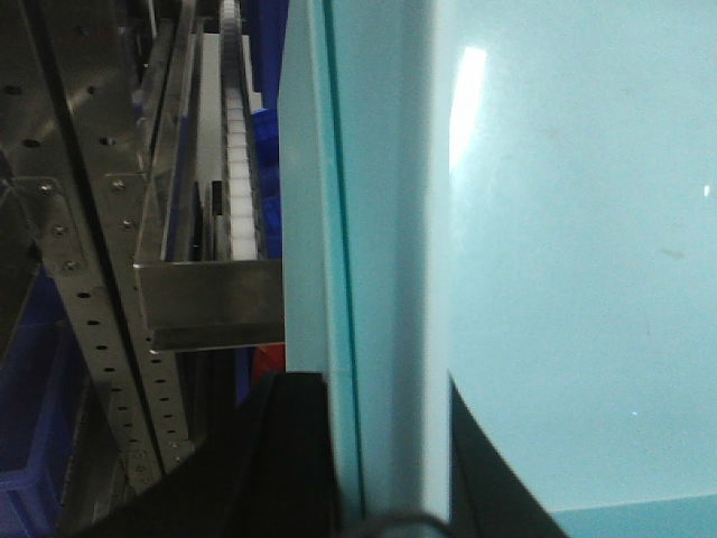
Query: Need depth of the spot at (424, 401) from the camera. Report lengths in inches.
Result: 2.6
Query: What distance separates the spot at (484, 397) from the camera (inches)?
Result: 7.3
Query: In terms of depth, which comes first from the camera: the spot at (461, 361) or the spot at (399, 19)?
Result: spot at (399, 19)
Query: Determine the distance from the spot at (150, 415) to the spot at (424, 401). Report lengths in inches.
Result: 30.8
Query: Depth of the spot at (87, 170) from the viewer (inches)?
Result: 17.6
